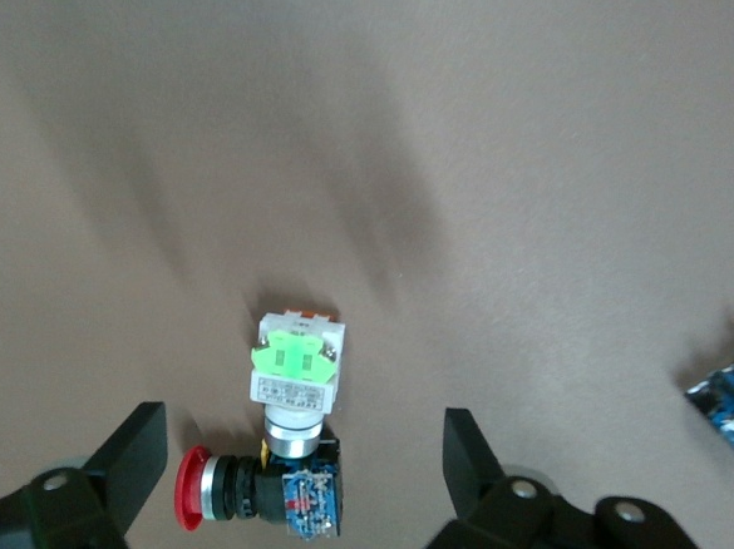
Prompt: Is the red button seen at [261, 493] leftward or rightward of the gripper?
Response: left

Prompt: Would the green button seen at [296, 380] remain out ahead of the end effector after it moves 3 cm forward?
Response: Yes

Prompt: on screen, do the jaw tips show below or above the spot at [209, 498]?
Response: Above

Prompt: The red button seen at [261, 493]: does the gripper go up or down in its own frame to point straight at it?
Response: down

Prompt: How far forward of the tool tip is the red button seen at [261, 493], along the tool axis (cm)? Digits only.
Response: 5.6

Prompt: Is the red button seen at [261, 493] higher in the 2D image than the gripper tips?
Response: No

